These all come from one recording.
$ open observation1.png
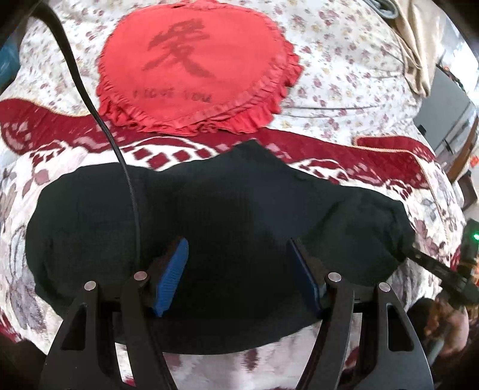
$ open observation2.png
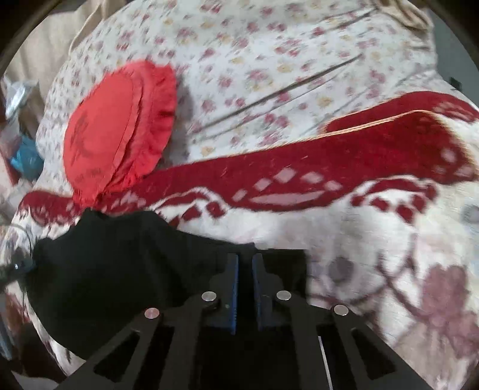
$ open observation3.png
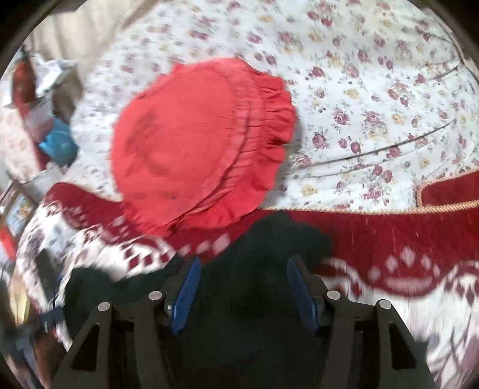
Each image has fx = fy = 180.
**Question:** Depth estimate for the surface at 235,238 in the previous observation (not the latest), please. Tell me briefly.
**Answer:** I'd say 17.4 centimetres.

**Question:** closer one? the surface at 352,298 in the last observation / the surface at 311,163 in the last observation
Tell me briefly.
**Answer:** Going with the surface at 352,298 in the last observation.

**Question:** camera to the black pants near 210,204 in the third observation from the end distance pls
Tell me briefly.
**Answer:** Approximately 16.4 centimetres.

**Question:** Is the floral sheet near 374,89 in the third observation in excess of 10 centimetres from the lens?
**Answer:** Yes.

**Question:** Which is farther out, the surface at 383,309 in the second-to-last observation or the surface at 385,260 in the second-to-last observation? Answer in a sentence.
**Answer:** The surface at 385,260 in the second-to-last observation sits farther back.

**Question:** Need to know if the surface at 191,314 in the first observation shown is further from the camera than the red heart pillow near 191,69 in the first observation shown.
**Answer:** No.

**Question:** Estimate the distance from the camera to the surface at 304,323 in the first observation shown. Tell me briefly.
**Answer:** About 13.1 centimetres.

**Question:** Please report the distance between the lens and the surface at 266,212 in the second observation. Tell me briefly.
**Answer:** It's about 18.3 centimetres away.

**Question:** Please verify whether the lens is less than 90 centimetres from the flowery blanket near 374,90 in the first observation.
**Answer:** Yes.

